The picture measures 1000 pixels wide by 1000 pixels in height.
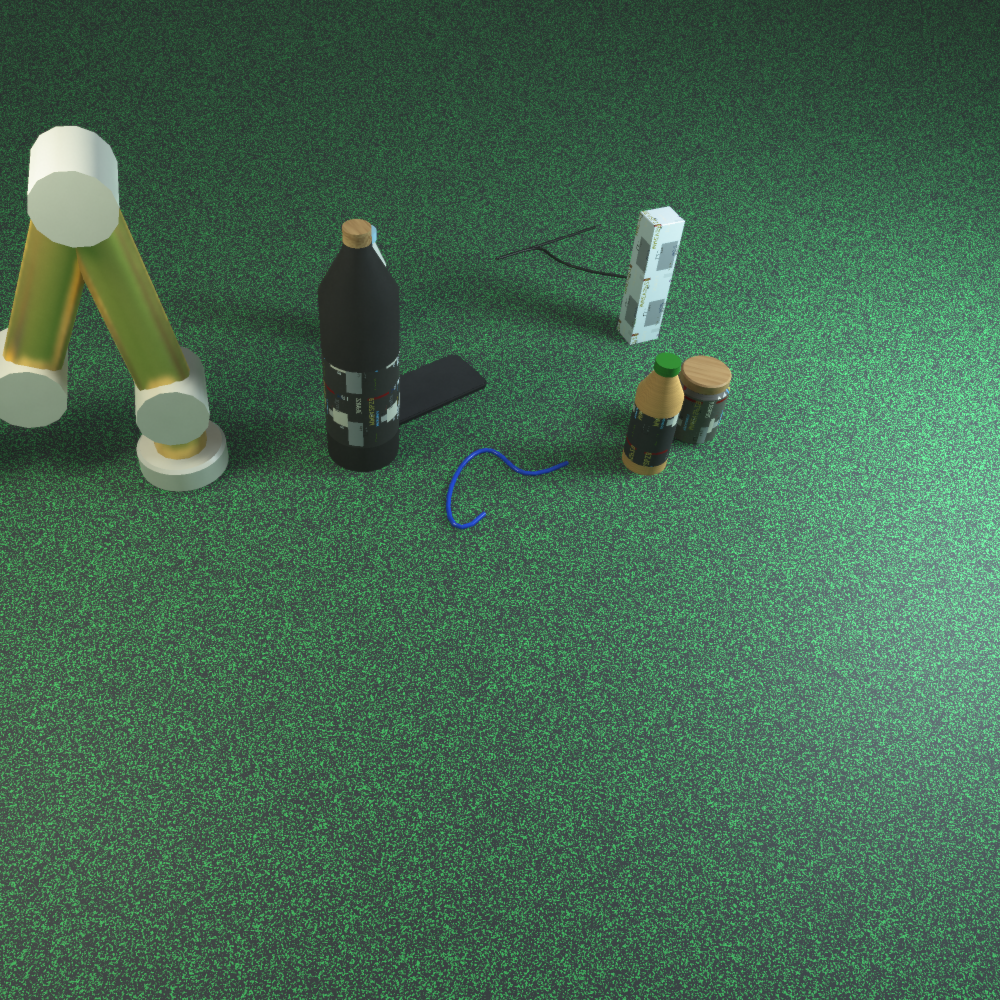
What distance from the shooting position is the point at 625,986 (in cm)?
84.2

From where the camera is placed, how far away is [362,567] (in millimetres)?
1129

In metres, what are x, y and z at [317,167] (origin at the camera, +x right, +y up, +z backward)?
(-0.310, 0.566, -1.723)

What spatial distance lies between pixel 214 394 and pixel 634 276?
0.58 meters

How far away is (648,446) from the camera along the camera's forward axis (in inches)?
48.42

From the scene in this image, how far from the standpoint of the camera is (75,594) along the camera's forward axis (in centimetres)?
107.5

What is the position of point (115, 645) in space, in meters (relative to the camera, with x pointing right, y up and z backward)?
(-0.393, -0.149, -1.035)

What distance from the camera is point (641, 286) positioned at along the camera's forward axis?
1376mm

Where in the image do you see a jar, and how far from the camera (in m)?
(702, 398), 1.251 m

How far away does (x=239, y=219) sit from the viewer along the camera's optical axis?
62.79 inches

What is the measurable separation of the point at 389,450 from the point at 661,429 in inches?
12.92

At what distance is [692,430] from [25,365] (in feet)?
2.55

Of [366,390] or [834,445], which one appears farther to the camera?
[834,445]

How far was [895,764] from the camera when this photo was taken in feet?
3.31

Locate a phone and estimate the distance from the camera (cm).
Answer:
(436, 386), 134.0 cm

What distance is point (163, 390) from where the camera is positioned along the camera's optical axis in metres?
1.09

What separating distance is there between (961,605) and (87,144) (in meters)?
1.04

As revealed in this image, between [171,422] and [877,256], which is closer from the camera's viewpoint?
[171,422]

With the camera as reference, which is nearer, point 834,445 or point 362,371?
point 362,371
